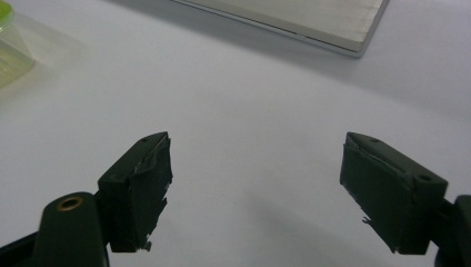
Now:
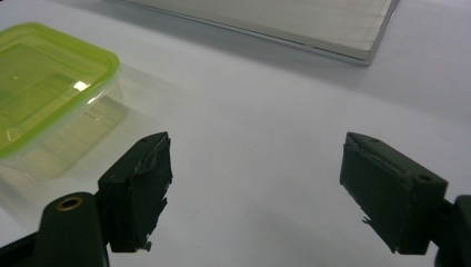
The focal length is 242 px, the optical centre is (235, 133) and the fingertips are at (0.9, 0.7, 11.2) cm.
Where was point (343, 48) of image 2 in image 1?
[336, 38]
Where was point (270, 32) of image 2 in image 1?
[261, 19]
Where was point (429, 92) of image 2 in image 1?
[421, 88]
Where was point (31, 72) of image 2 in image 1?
out of view
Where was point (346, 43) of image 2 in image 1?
[338, 34]
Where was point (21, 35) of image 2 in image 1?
out of view
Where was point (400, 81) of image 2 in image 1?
[392, 75]
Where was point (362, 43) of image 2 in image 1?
[355, 35]
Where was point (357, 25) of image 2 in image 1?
[350, 15]
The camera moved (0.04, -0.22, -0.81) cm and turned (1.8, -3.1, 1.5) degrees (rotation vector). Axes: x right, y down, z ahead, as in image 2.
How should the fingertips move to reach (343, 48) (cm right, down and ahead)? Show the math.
Same point in image 1: (336, 38)
Lens distortion: small
Corrected for the turn = (336, 38) rotated by (-1.8, 3.1, -1.5) degrees = (348, 42)
Parallax in y = 42 - 48 = -6 px, too small to triangulate
Depth ≈ 22.4 cm
Right of the camera = (x - centre x) × depth / focal length = (343 - 235) × 22.4 / 242 = 10.0 cm
Down from the camera = (y - centre y) × depth / focal length = (48 - 133) × 22.4 / 242 = -7.9 cm
From the fingertips = (right, down, depth) - fingertips = (10.0, -7.9, 22.4) - (0.9, 0.7, 11.2) = (9.1, -8.6, 11.2) cm
Between the fingers? no
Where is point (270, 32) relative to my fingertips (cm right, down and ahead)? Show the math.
Same point in image 1: (261, 19)
Lens distortion: small
Corrected for the turn = (261, 19) rotated by (-1.8, 3.1, -1.5) degrees = (271, 27)
Parallax in y = 27 - 32 = -5 px, too small to triangulate
Depth ≈ 25.5 cm
Right of the camera = (x - centre x) × depth / focal length = (270 - 235) × 25.5 / 242 = 3.7 cm
Down from the camera = (y - centre y) × depth / focal length = (32 - 133) × 25.5 / 242 = -10.6 cm
From the fingertips = (right, down, depth) - fingertips = (3.7, -10.6, 25.5) - (0.9, 0.7, 11.2) = (2.8, -11.3, 14.3) cm
Between the fingers? no
